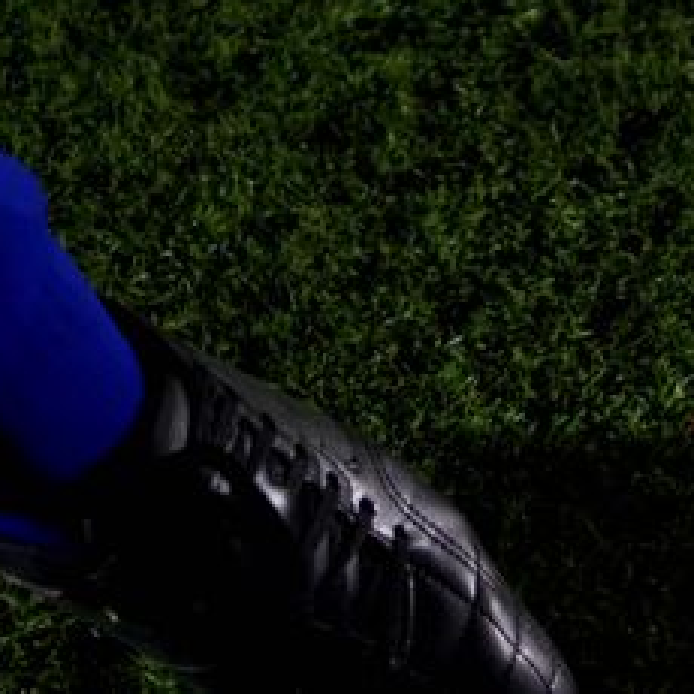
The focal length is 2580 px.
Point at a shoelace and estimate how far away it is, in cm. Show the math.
Position in the image: (318, 523)
Edge pixels: (203, 375), (408, 644)
Apparent size = sqrt((408 - 203)**2 + (644 - 375)**2) = 338 px
Real size ~ 10.5 cm
Distance = focal length * real size / apparent size = 2580 * 10.5 / 338 = 80.1 cm
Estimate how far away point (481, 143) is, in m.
1.046
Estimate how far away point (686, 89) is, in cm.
106.9
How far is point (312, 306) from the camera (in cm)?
98.2
